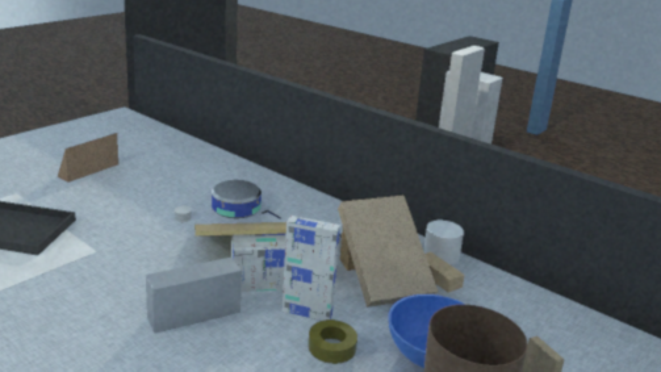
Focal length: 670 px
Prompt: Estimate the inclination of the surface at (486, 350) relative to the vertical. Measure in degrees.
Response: 3°

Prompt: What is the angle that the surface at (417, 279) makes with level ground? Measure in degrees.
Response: 34°

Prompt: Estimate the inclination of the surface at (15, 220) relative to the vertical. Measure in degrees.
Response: 90°

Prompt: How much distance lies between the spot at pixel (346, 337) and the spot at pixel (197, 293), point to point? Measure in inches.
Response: 7.5 inches

